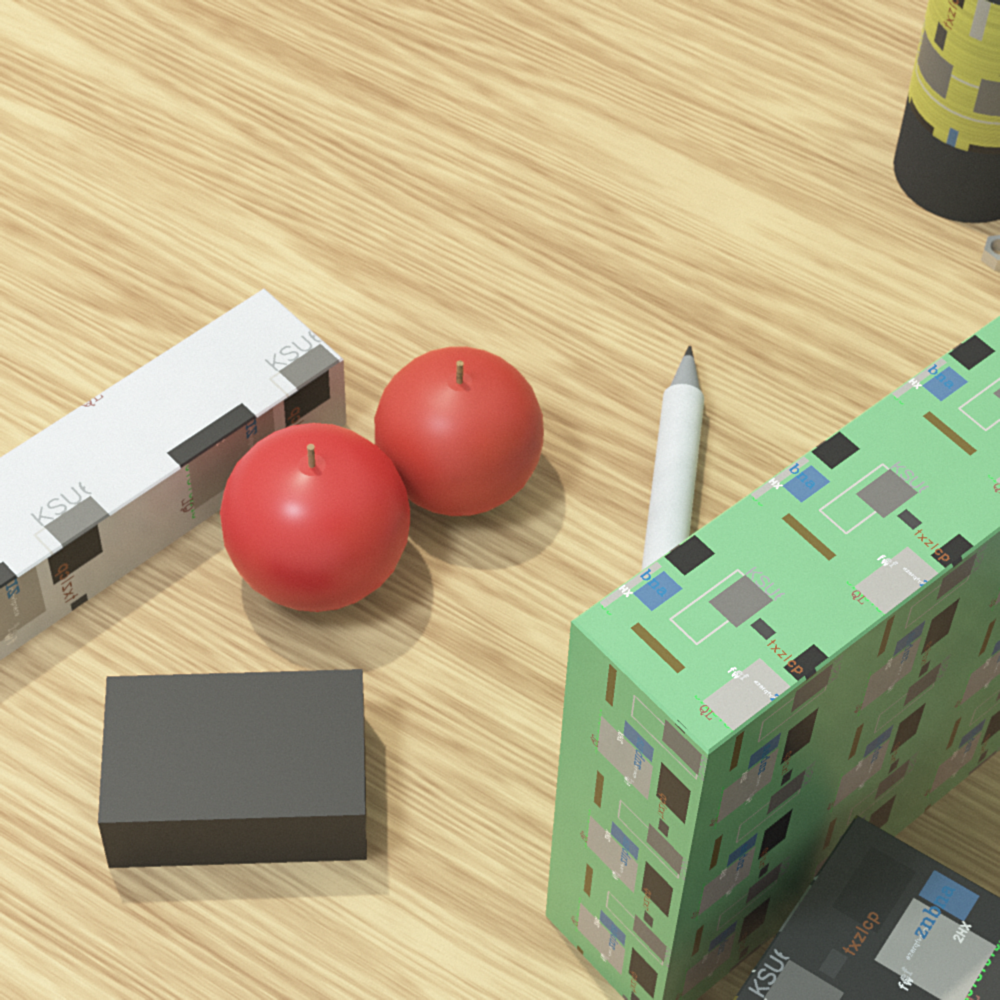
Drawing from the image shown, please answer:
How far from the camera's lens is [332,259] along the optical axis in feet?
3.104

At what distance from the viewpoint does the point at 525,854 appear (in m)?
0.790

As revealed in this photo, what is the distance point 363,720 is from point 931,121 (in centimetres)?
34.6

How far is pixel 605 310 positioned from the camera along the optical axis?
3.063 feet

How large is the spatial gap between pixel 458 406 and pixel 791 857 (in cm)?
20.6

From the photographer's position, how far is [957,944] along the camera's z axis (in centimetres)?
70.0

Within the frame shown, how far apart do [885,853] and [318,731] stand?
0.191m

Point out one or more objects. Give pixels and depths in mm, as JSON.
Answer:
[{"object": "block", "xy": [233, 768], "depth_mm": 771}]

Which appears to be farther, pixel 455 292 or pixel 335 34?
pixel 335 34

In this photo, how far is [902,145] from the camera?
3.169 feet

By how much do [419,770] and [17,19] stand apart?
1.354 feet

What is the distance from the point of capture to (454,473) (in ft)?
2.734

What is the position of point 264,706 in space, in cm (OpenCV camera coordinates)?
(-7.8, 6.9, 78.6)

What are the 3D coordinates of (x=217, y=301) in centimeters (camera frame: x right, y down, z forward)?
(-11.2, -7.8, 93.2)

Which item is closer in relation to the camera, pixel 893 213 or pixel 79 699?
pixel 79 699

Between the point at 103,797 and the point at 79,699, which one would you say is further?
the point at 79,699

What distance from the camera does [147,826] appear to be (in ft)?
2.500

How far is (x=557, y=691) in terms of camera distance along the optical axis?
2.719 ft
